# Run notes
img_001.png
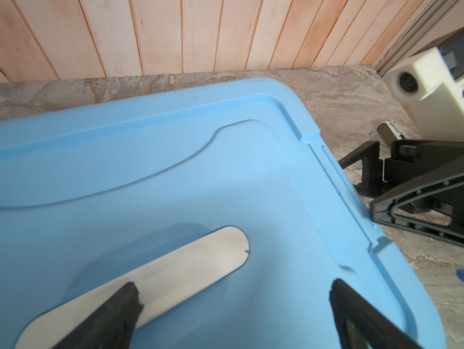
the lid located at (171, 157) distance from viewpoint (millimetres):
137
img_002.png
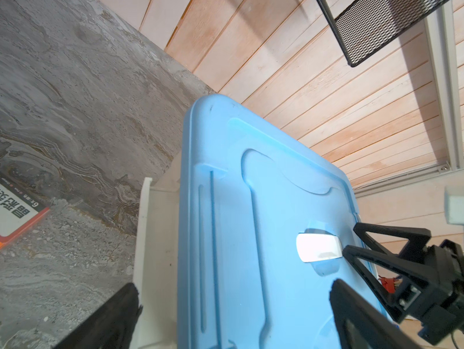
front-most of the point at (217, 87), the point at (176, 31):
point at (176, 31)
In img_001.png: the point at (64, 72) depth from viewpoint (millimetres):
342
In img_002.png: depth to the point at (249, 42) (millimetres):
390
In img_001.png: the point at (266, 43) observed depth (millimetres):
433
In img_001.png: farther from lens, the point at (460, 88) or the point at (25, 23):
point at (25, 23)
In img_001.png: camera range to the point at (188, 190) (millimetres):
129
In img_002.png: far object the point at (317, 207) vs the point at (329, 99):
point at (329, 99)
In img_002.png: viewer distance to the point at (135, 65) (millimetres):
341
